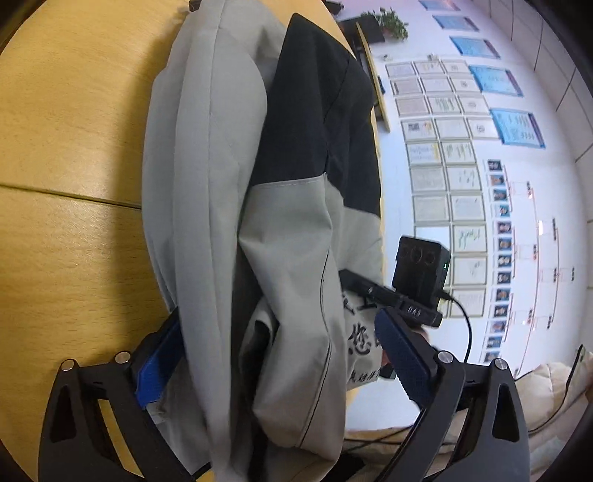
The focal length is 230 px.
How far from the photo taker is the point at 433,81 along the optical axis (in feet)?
4.000

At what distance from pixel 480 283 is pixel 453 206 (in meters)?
0.557

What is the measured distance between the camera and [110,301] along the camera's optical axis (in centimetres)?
9.4

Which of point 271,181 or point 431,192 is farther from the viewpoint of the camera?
point 431,192

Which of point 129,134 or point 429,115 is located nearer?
point 129,134

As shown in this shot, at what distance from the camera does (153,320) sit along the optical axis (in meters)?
0.116

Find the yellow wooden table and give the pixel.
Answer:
(67, 130)

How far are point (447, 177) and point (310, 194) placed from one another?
1655mm

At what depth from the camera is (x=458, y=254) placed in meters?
1.195

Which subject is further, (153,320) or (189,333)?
(153,320)

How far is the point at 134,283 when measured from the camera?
0.107 meters

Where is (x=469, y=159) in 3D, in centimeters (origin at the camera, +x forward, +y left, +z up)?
(113.6, -129.7, 59.6)

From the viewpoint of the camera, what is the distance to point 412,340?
0.250 feet

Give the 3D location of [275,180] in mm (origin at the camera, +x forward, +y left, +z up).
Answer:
(101, 5, 29)

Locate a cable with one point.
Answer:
[470,333]

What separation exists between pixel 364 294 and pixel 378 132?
5.670 feet

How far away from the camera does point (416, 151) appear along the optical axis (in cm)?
136.3

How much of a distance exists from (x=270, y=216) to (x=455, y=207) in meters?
1.624

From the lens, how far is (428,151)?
1311 mm
